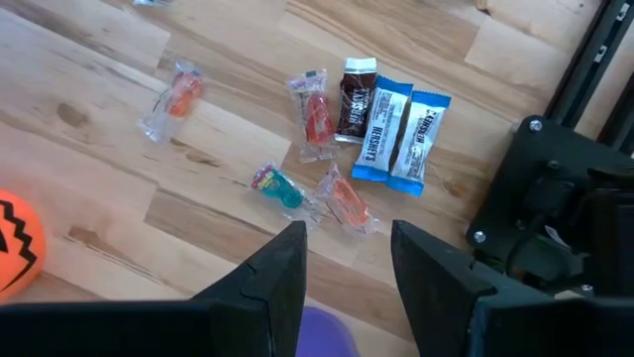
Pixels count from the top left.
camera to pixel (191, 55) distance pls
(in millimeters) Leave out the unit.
297
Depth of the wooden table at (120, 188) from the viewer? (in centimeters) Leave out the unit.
30.9
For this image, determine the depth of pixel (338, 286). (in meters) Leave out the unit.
0.314
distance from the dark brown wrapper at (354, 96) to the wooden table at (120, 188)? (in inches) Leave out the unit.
9.5
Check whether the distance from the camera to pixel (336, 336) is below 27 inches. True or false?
True
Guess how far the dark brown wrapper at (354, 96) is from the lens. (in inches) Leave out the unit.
11.3
